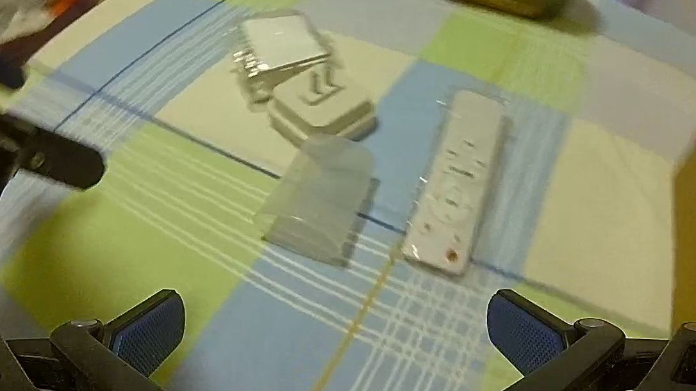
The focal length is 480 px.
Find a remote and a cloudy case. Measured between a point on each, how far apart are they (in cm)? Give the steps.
Remote: pixel (455, 178), depth: about 30.1 cm
Cloudy case: pixel (317, 203), depth: about 29.0 cm
Difference across the image: about 9.0 cm
Depth difference = 30.1 - 29.0 = 1.1 cm
Total distance = sqrt(difference across the image^2 + depth difference^2) = sqrt(9.0^2 + 1.1^2) = 9.1 cm
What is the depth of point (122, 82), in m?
0.381
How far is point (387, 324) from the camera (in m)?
0.248
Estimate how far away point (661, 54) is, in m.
0.441
